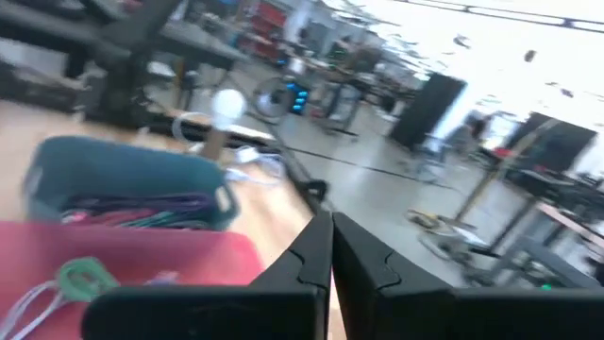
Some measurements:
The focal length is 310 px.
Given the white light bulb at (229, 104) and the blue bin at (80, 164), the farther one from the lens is the white light bulb.
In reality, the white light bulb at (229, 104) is 2.2 inches wide.
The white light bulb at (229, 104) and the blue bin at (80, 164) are 10.3 inches apart.
